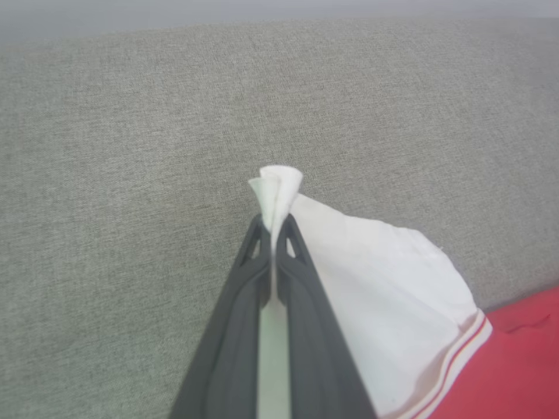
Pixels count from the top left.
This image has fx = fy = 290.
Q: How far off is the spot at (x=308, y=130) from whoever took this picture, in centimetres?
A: 20.1 centimetres
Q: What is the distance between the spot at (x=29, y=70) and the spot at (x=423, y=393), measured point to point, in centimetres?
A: 31.5 centimetres
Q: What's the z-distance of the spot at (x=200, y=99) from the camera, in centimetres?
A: 19.7 centimetres
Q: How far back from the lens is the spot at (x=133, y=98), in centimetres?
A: 18.9 centimetres
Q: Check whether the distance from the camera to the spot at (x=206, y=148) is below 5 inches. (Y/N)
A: N
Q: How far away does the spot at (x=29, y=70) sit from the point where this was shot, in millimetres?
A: 185 millimetres
